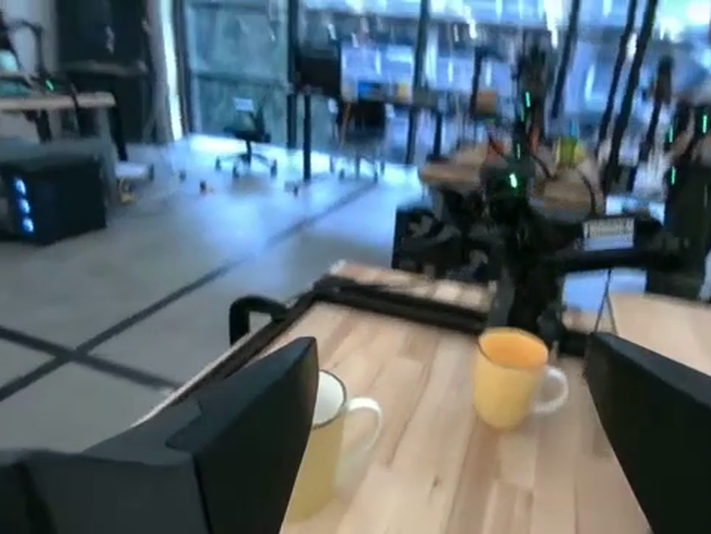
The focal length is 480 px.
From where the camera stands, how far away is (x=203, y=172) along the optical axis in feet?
16.562

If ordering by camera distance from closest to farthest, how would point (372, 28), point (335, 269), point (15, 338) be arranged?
point (335, 269) → point (15, 338) → point (372, 28)

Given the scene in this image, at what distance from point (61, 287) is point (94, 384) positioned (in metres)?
0.961

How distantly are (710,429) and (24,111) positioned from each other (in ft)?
12.074

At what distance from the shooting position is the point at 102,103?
3298mm

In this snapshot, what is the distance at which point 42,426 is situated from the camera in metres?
1.741

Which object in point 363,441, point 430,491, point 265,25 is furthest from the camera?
point 265,25

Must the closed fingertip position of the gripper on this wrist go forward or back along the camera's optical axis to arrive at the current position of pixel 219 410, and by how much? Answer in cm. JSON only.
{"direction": "back", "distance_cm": 3.5}

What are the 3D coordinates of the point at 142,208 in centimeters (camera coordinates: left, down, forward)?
(164.4, -45.5, 393.0)

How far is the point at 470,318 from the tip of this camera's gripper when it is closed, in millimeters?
768

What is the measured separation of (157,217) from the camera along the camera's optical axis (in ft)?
12.385

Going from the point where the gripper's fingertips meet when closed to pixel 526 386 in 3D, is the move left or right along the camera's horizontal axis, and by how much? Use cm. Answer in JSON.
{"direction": "right", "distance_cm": 18.2}

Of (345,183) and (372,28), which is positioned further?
(345,183)

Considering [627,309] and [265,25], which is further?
[265,25]

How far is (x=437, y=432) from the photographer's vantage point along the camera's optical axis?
589 mm

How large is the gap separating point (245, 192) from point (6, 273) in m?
2.130

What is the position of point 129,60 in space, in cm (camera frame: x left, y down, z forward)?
(193.5, -178.5, 435.8)

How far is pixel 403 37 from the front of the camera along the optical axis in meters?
4.373

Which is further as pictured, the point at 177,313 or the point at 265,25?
the point at 265,25

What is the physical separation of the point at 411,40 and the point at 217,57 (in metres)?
2.073

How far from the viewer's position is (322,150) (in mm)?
5100

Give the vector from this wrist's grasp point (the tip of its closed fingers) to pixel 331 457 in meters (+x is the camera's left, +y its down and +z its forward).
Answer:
(0.044, 0.160, 0.347)

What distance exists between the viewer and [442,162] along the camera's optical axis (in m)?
2.368

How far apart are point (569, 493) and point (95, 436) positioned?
166.7cm

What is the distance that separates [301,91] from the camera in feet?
13.639

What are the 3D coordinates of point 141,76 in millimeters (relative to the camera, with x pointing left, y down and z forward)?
(1818, -1631, 4314)

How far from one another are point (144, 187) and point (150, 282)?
6.456 feet
